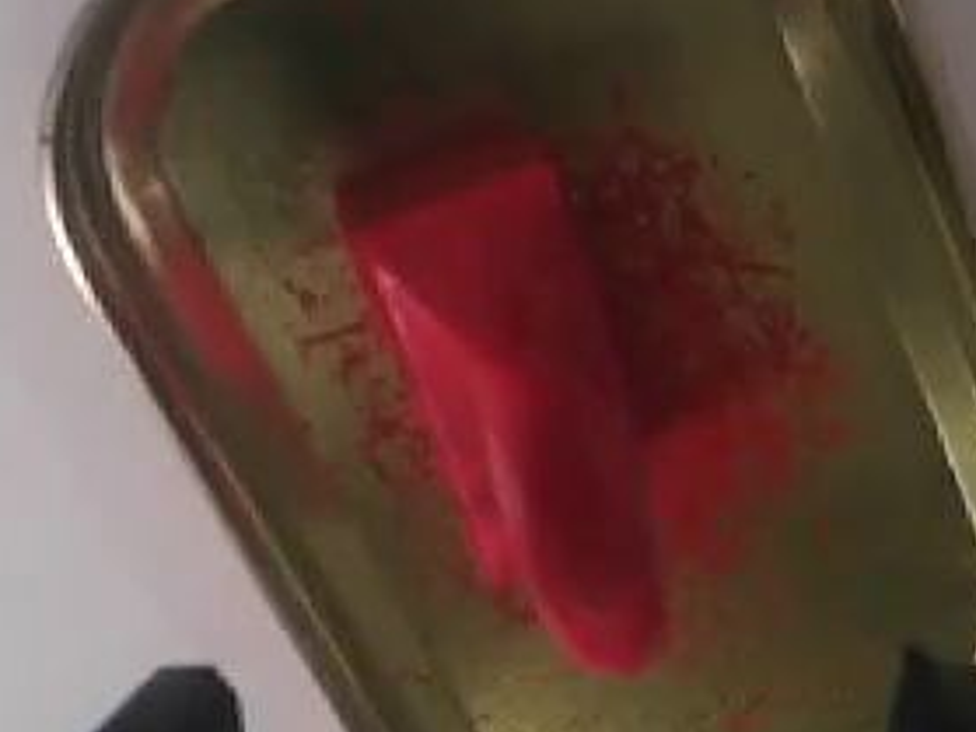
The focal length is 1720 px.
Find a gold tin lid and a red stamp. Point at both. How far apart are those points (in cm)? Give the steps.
Gold tin lid: at (897, 232), depth: about 18.6 cm
Red stamp: at (505, 401), depth: about 14.7 cm
Gap across the image: about 4.5 cm
Depth gap = 18.6 - 14.7 = 3.9 cm
Distance = sqrt(gap across the image^2 + depth gap^2) = sqrt(4.5^2 + 3.9^2) = 6.0 cm
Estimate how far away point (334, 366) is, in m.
0.179
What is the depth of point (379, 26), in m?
0.169
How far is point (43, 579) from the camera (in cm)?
18.1
